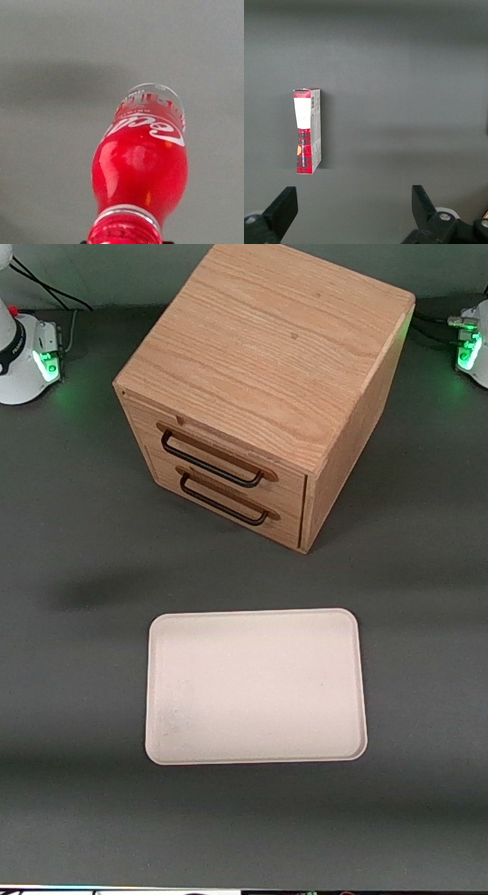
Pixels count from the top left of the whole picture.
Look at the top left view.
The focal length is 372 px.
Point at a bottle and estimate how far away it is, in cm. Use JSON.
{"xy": [140, 174], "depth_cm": 15.4}
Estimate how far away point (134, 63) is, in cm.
47.9
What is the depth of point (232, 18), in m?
0.45
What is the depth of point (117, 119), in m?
0.20
